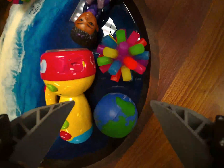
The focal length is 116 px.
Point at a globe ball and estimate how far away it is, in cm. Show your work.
Position in the image: (115, 115)
Opposite edges: (101, 132), (130, 98)
Span in pixels = sqrt((130 - 101)^2 + (132 - 98)^2) = 45 px
Actual span: about 6.0 cm
Depth = focal length * actual span / span in pixels = 116 * 6.0 / 45 = 15.5 cm
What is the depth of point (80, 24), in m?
0.159
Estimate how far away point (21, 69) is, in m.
0.222
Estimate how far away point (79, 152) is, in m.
0.217
